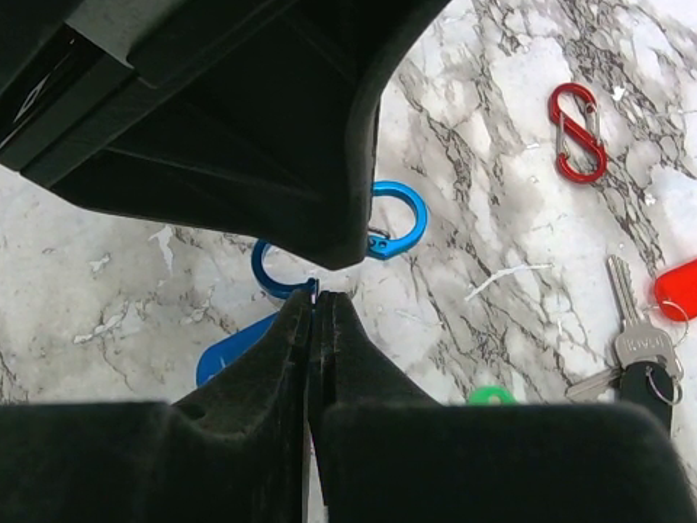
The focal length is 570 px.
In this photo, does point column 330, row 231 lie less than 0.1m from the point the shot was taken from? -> No.
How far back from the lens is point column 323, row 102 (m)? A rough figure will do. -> ~0.09m.
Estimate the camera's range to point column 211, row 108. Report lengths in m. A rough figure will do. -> ~0.10m.
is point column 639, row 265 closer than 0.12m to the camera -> No.
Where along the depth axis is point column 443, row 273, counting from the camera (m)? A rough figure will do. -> ~0.24m.
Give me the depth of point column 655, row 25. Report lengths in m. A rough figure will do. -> ~0.29m.
